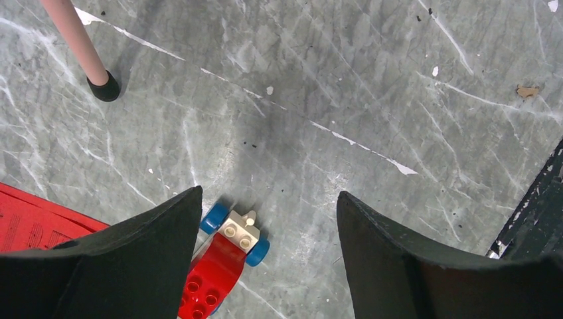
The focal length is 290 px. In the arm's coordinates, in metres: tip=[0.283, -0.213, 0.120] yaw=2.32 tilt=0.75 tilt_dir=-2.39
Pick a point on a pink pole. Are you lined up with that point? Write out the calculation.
Pink pole: at (71, 29)
Spot straight below the gripper: (274, 163)
Offset right in the picture ≈ -0.114 m
Offset up in the picture ≈ 0.089 m
Picture right, in the arm's axes = (cos(yaw), sin(yaw)) = (cos(2.32), sin(2.32)) = (-0.681, 0.732)
Picture up, in the arm's axes = (-sin(yaw), cos(yaw)) = (-0.732, -0.681)
Move = offset right × picture right + offset up × picture up = -0.114 × (-0.681, 0.732) + 0.089 × (-0.732, -0.681) = (0.012, -0.144) m
New position = tip + move = (0.283, -0.213) + (0.012, -0.144) = (0.295, -0.357) m
Length of the move = √(0.012² + (-0.144)²) = 0.144 m
Lined up (within 0.02 m)? 0.144 ≥ 0.02, so no
